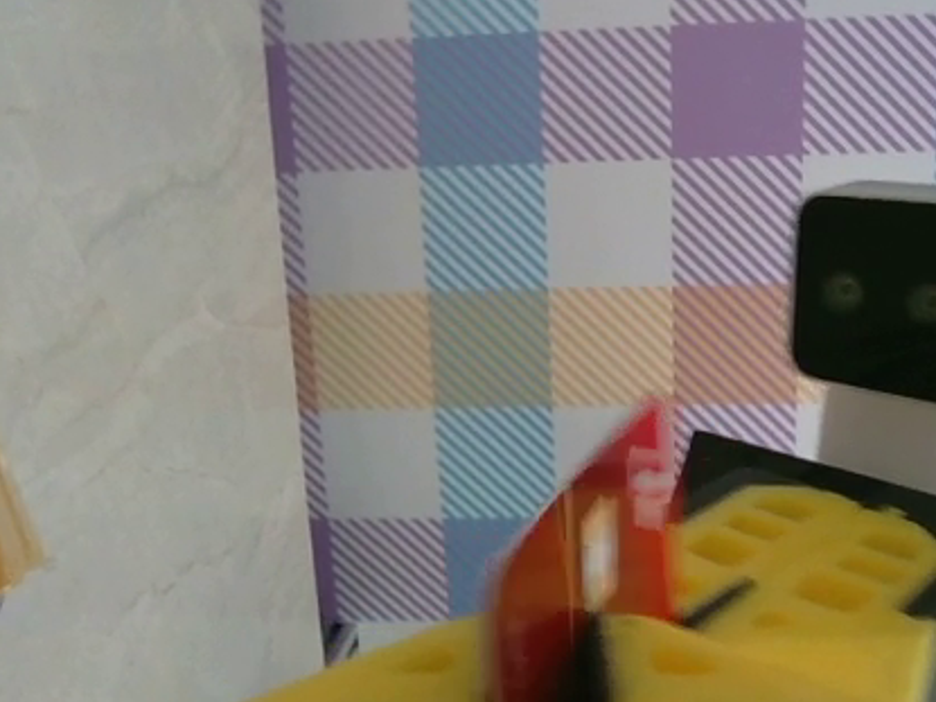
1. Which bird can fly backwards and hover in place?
The hummingbird
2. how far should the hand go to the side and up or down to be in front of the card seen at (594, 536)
4 millimeters to the right, 14 millimeters up
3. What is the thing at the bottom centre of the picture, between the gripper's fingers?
A flat, shiny red item
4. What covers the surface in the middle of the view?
A plaid-patterned covering
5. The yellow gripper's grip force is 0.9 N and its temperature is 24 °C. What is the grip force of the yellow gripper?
The yellow gripper's grip force is 0.9 N.
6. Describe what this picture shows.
Yellow gripper fingers hold a blurry red item above a purple, blue and orange plaid surface, with a pale marbled surface on the left and a black part with two round spots on the right.
